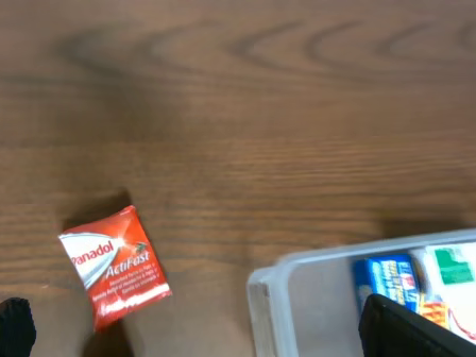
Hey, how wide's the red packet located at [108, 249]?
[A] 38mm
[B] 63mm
B
